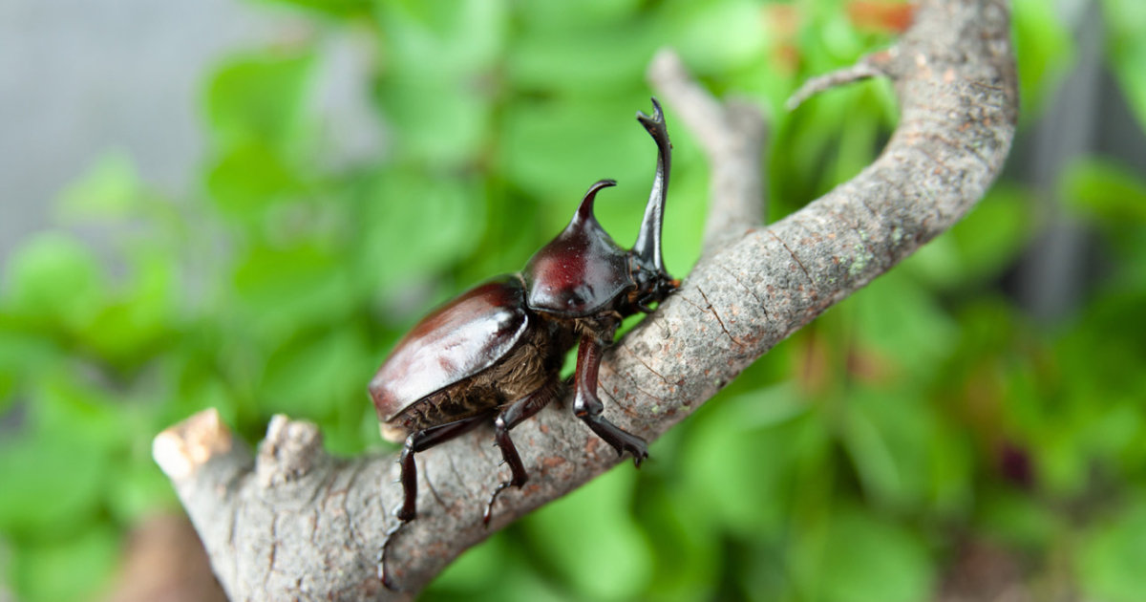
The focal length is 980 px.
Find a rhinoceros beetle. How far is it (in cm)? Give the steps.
Pixel: (527, 339)
Edges: (396, 511), (668, 171)
Apparent span = sqrt((668 - 396)**2 + (511 - 171)**2) = 435 px
Actual span ~ 6.2 cm
Depth = focal length * actual span / apparent span = 980 * 6.2 / 435 = 14.0 cm
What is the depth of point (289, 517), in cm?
13.8
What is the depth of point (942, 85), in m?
0.13
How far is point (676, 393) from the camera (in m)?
0.12
